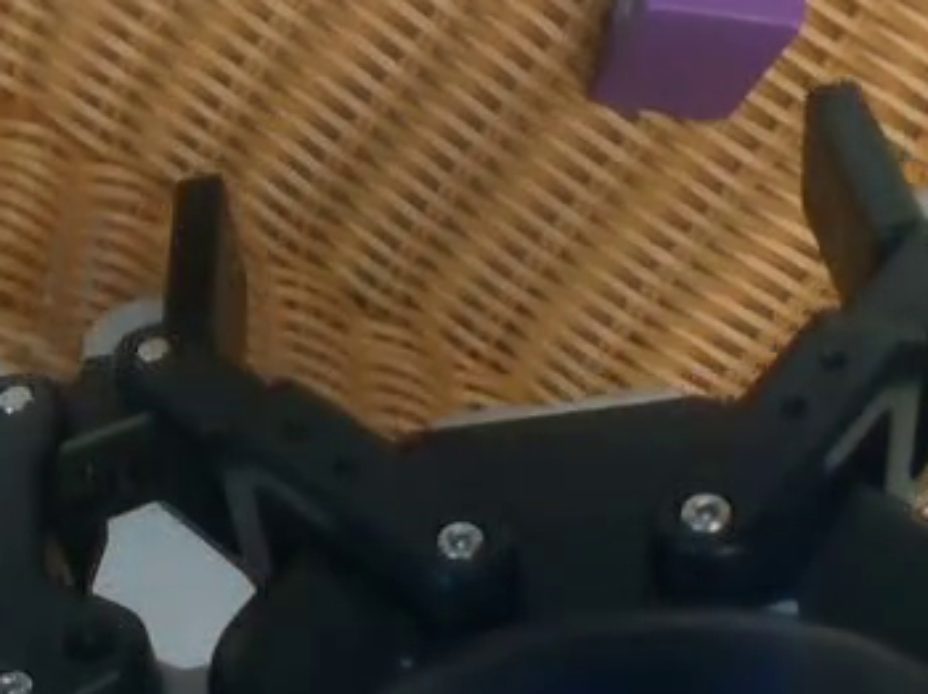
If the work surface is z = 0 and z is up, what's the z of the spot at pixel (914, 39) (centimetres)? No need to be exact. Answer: approx. 0 centimetres
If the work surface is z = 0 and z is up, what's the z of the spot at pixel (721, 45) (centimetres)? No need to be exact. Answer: approx. 3 centimetres
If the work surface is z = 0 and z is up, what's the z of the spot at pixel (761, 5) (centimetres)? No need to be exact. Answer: approx. 4 centimetres
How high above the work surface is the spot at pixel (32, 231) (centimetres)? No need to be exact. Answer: approx. 3 centimetres
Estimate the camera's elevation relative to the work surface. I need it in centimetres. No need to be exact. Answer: approx. 33 centimetres
